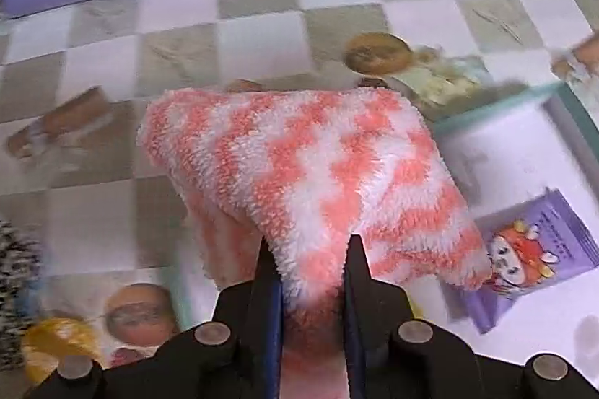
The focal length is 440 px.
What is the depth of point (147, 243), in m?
0.262
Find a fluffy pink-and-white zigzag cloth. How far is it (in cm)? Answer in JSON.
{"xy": [309, 172], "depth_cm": 10.7}
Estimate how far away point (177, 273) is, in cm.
23.5
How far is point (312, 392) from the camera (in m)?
0.092
